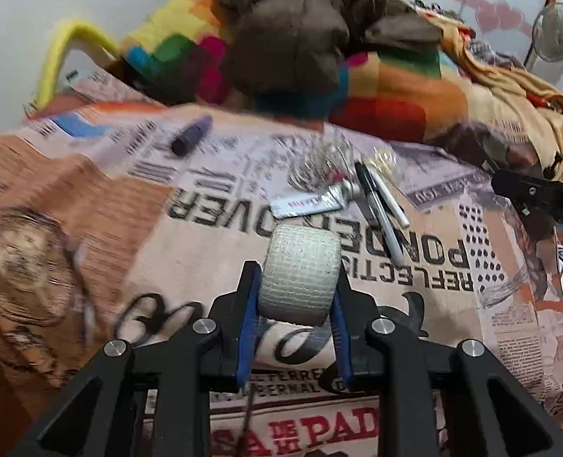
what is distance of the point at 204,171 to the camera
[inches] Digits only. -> 13.2
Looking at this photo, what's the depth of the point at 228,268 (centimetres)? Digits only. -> 25.7
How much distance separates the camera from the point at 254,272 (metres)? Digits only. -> 0.113
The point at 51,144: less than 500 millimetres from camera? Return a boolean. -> True
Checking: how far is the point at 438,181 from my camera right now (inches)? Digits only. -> 14.4
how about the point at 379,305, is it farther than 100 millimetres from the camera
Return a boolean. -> True
